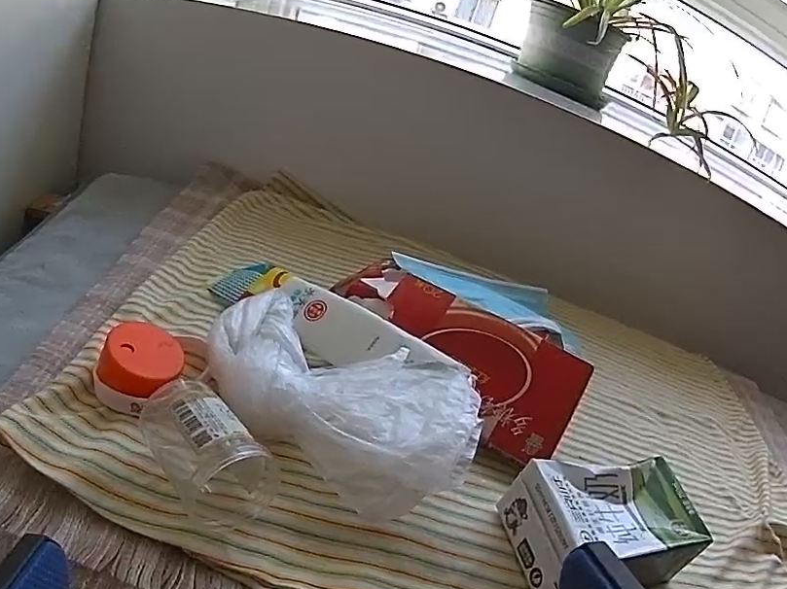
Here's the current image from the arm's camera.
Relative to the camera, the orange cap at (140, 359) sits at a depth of 304 millimetres.
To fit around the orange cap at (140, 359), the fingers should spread 43 millimetres.
